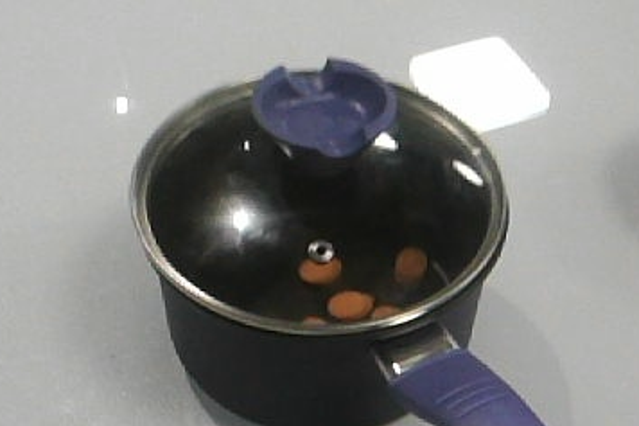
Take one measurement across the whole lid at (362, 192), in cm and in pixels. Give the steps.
True size ≈ 16.5 cm
Endpoints: (139, 229), (496, 171)
Size in the image = sqrt((496 - 139)^2 + (229 - 171)^2) = 362 px
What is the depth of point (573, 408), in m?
0.440
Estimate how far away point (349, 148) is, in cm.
35.9
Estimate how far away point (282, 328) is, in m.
0.353
